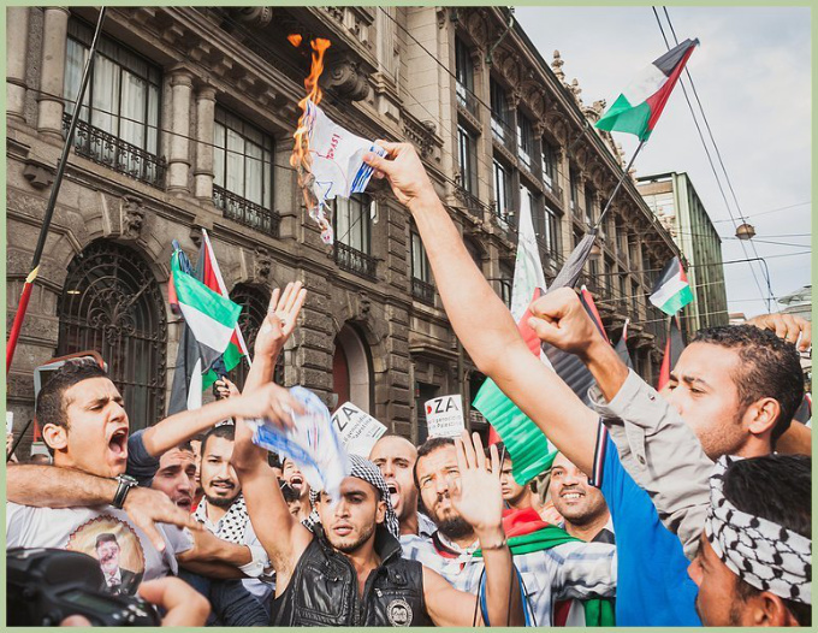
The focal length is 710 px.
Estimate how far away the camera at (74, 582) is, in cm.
143.4
